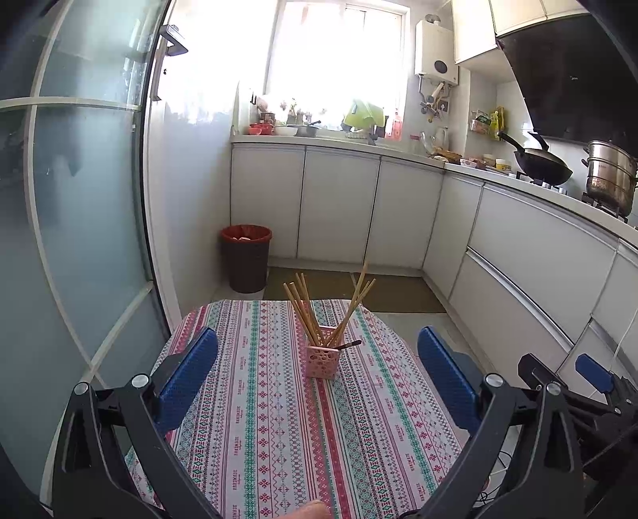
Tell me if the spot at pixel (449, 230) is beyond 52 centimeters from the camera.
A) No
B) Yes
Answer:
B
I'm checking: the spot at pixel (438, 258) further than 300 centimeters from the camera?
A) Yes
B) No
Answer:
B
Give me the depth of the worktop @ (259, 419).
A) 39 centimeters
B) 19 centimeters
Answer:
A
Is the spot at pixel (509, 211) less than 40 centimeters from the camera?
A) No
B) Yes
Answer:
A
